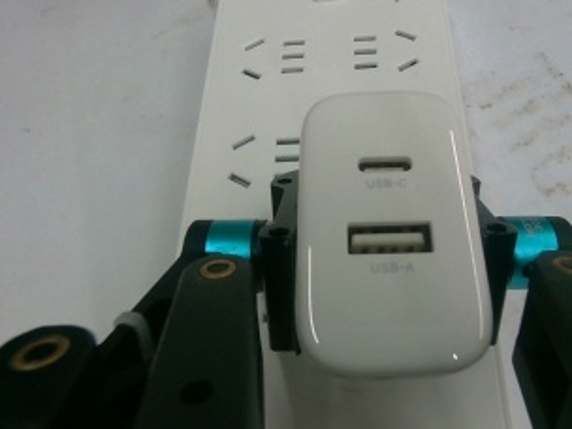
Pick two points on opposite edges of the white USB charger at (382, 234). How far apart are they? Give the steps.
True size ≈ 3.5 cm
Edge pixels: (298, 234), (478, 234)
Size in the image = 478 - 298 = 180 px
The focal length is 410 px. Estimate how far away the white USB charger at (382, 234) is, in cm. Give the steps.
Distance = focal length · true size / size in the image = 410 · 3.5 / 180 = 8.0 cm
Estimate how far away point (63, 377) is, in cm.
5.2
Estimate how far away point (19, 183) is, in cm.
16.7
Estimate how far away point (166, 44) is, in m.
0.193
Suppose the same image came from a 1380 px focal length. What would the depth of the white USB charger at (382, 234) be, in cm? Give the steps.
Distance = focal length · true size / size in the image = 1380 · 3.5 / 180 = 26.8 cm
